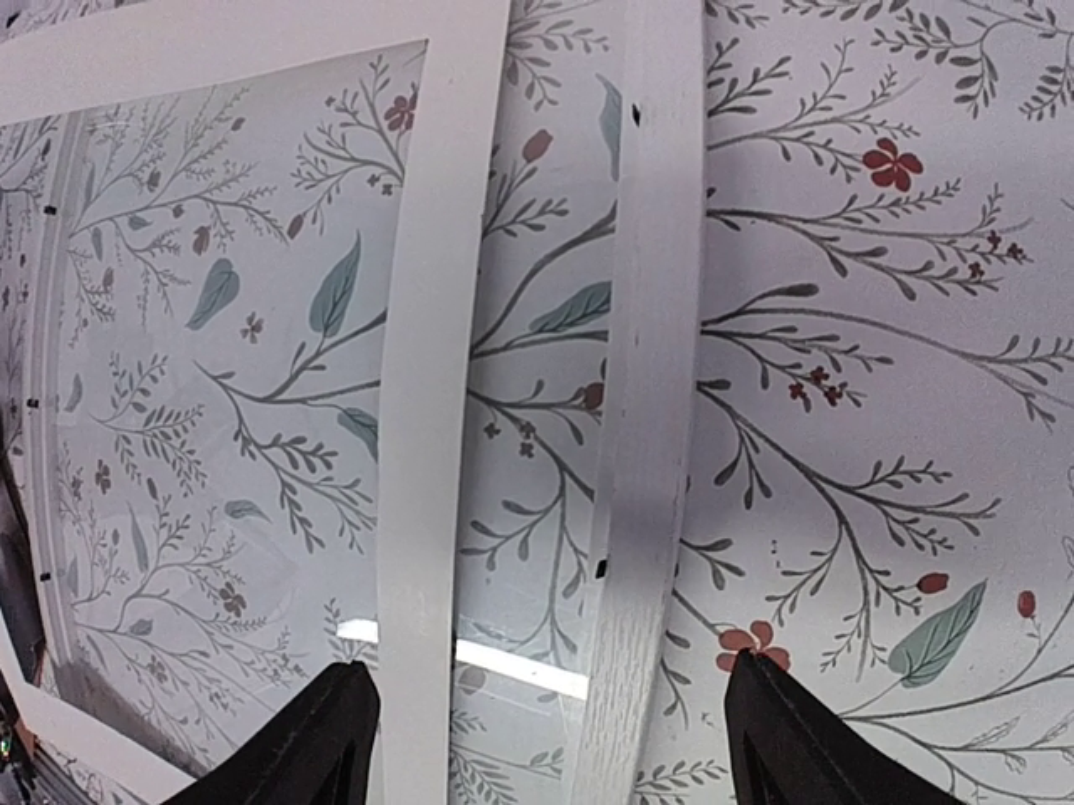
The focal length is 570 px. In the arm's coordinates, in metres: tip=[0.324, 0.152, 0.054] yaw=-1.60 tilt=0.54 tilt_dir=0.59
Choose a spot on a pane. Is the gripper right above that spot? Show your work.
Pane: at (229, 213)
Where the gripper would land: (609, 603)
Error right in the image ~ -0.137 m
Error up in the image ~ 0.123 m
Image right, in the arm's axes = (cos(yaw), sin(yaw)) = (cos(-1.60), sin(-1.60)) = (-0.029, -1.000)
Image up, in the arm's axes = (-sin(yaw), cos(yaw)) = (1.000, -0.029)
Move = error right * image right + error up * image up = -0.137 * (-0.029, -1.000) + 0.123 * (1.000, -0.029) = (0.127, 0.133) m
Target = tip + move = (0.324, 0.152) + (0.127, 0.133) = (0.451, 0.285) m
Distance to move = sqrt(0.127**2 + 0.133**2) = 0.184 m
Lined up (within 0.02 m)? 0.184 >= 0.02, so no
